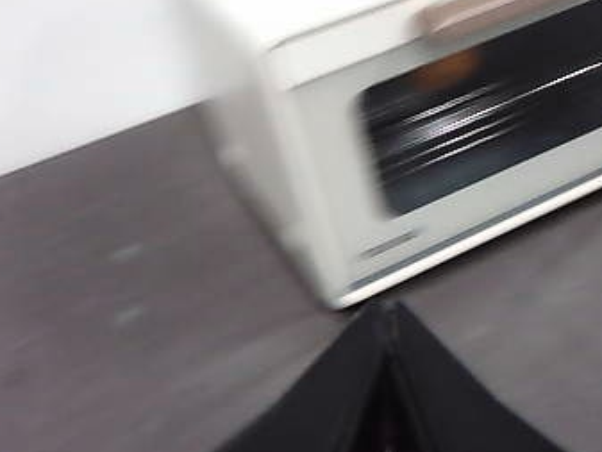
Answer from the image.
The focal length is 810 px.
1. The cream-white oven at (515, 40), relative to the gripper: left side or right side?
right
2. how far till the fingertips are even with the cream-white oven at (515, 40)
34.0 cm
